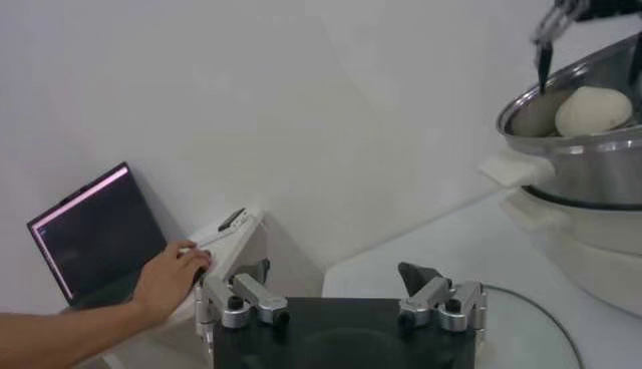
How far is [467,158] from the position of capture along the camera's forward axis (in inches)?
26.46

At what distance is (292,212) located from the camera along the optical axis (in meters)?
0.77

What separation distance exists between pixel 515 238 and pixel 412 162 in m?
0.24

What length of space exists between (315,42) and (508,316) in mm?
563

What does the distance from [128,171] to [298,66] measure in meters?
0.48

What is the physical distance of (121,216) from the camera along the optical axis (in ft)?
2.65

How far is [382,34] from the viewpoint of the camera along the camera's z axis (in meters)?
0.62

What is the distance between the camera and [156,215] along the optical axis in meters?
0.83

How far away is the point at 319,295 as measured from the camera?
31.89 inches

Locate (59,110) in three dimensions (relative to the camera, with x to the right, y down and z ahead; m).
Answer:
(-0.622, -0.188, 0.779)

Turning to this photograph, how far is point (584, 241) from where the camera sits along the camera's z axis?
333 mm

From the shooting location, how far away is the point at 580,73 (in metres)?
0.44

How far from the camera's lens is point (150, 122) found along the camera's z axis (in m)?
0.76

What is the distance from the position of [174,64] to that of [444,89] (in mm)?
564

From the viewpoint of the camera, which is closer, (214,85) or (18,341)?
(18,341)

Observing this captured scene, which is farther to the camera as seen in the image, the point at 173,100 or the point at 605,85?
the point at 173,100

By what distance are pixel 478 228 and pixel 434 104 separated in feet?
0.82

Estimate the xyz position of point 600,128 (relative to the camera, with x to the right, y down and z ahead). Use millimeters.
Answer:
(338, -74, 397)

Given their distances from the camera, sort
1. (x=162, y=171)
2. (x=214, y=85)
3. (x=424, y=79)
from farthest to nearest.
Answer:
(x=162, y=171) → (x=214, y=85) → (x=424, y=79)

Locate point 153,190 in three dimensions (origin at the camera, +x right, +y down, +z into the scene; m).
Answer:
(-0.411, 0.000, 0.810)

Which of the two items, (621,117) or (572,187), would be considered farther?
(621,117)

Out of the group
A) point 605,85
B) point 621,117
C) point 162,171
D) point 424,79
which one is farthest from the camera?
point 162,171

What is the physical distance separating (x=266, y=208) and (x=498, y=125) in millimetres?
522
